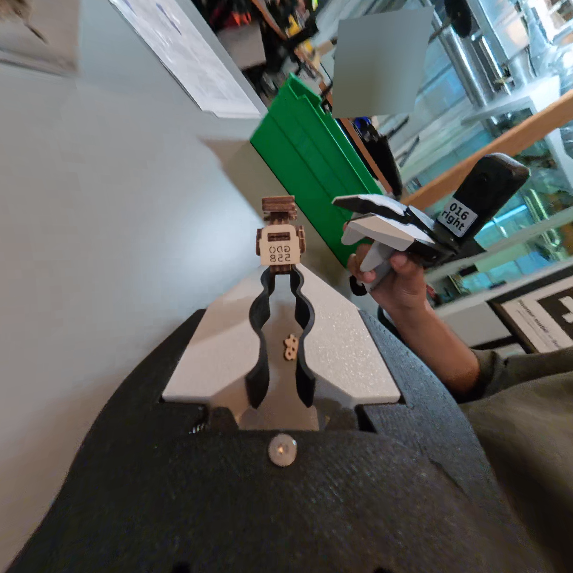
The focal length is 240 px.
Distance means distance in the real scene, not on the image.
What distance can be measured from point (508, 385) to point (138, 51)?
598 mm

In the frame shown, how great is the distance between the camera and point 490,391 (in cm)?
33.1

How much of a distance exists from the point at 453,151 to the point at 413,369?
6532 millimetres

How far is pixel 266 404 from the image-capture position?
172 millimetres

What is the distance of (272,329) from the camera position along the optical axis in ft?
0.704

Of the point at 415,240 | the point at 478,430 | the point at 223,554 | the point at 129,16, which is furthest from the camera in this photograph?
the point at 129,16

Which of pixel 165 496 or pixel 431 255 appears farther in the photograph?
pixel 431 255

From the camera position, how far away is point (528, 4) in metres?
2.717

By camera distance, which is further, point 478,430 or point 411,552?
point 478,430

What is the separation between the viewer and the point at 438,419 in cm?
6.0

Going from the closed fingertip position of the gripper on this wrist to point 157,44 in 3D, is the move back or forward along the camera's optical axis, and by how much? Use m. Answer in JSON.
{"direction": "forward", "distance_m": 0.146}

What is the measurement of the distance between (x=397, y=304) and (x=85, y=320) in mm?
316

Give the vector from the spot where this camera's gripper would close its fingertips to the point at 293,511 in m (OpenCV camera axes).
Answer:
(0.001, 0.054, -0.111)

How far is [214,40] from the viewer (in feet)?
1.592

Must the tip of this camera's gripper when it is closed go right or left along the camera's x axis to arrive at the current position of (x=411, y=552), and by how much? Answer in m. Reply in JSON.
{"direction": "right", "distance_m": 0.020}

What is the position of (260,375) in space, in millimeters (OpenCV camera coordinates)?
(-8, 27, 73)

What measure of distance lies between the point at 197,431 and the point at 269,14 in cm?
350.6

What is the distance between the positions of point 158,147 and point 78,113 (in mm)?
56

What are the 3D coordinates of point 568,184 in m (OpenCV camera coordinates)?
(3.708, -1.338, 3.166)

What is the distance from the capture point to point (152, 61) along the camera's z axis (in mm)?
273

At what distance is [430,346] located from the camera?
34.2 centimetres

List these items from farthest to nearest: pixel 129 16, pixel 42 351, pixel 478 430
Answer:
1. pixel 129 16
2. pixel 478 430
3. pixel 42 351

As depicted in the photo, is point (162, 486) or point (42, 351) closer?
point (162, 486)

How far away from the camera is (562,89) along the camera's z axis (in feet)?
8.558

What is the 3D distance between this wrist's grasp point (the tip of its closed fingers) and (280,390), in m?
0.102

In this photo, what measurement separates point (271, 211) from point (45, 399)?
0.120 meters

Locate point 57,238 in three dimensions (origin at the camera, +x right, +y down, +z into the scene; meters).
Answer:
(-0.118, -0.025, 0.124)
